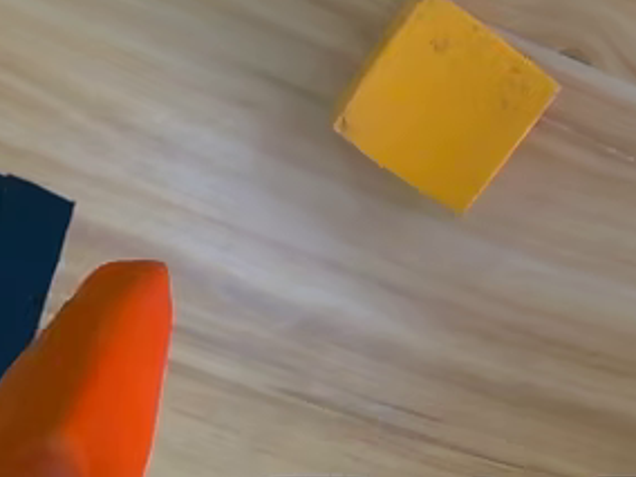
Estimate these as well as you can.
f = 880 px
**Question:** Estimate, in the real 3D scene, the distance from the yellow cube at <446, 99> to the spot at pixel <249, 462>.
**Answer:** In the real scene, the yellow cube at <446, 99> and the spot at pixel <249, 462> are separated by 134mm, point to point.

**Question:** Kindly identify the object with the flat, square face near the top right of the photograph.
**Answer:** It is a yellow, cube-shaped block.

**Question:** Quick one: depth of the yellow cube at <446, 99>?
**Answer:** The yellow cube at <446, 99> lies at roughly 203mm from the camera.

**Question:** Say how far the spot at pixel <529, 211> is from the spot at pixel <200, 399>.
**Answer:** The real-world distance between the spot at pixel <529, 211> and the spot at pixel <200, 399> is approximately 113mm.

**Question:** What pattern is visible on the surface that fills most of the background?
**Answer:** The surface displays a streaked wood-grain pattern in pale brown and grey tones.

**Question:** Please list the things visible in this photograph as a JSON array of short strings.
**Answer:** ["yellow block", "orange gripper finger", "dark blue object", "wood-grain surface"]

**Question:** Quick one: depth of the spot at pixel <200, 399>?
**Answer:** The depth at the spot at pixel <200, 399> is 269mm.

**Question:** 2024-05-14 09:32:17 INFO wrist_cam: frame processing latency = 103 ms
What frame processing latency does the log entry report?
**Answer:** 103 ms

